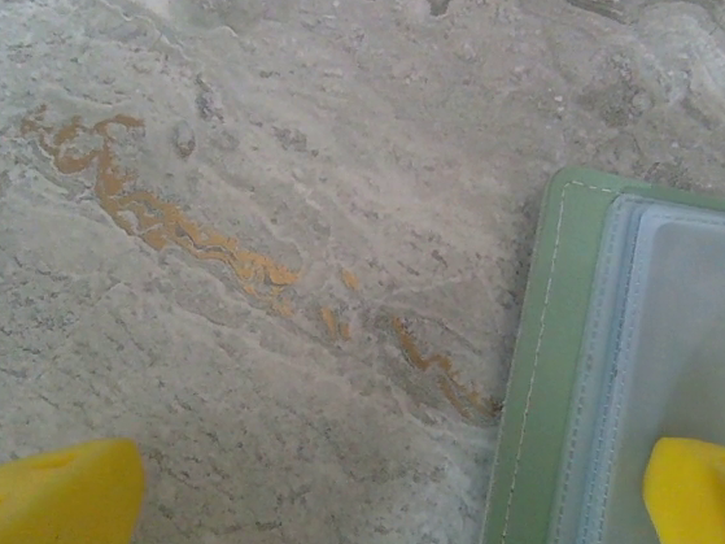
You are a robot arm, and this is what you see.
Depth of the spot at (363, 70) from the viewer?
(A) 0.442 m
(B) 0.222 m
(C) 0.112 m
C
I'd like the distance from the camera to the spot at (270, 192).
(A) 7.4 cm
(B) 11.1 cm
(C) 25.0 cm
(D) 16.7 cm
B
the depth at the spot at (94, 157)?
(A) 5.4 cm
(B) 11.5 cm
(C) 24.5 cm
B
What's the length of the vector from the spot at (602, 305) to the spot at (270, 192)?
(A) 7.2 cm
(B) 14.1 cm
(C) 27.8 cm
A
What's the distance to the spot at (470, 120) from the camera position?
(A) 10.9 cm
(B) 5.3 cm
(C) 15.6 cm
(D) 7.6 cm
A
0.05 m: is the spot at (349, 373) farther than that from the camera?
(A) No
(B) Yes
B
